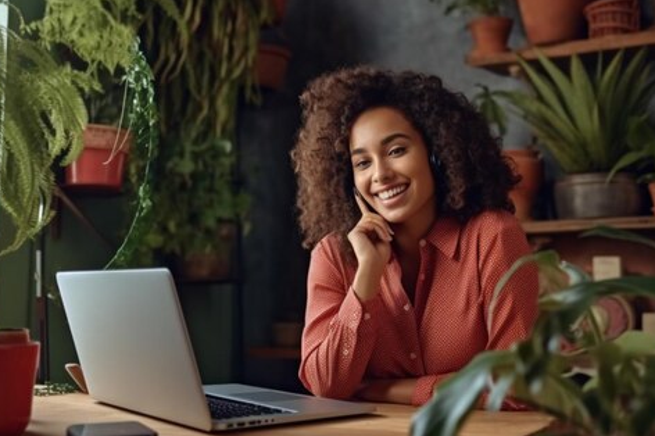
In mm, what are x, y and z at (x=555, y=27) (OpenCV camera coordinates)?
(747, -624, 2745)

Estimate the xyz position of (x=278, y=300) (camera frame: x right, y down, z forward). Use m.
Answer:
(-0.19, 0.32, 3.32)

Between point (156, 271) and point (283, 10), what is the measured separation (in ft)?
7.17

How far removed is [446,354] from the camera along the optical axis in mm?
1795

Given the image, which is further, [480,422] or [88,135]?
[88,135]

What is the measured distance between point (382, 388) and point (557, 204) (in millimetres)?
1309

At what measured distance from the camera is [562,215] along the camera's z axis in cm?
268

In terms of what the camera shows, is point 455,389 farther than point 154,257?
No

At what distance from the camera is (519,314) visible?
1696 millimetres

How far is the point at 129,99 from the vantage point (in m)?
2.46

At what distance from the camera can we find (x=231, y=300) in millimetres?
3127

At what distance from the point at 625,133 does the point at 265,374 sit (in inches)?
62.3

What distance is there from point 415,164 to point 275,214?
58.3 inches

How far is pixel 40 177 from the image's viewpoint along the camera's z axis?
1383 millimetres

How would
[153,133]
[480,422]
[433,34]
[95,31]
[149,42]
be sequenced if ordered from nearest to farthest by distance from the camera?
[480,422] < [153,133] < [95,31] < [149,42] < [433,34]

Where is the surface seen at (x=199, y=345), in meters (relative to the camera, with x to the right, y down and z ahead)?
(-0.45, 0.44, 2.96)

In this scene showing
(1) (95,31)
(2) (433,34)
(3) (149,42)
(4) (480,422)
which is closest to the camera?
(4) (480,422)

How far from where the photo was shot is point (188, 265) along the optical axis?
8.86ft

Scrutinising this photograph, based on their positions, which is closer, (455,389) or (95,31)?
(455,389)

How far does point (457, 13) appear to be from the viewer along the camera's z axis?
312 cm

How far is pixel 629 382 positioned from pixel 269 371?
2726 mm

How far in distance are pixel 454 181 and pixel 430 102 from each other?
0.68 ft

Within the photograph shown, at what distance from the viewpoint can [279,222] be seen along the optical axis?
132 inches
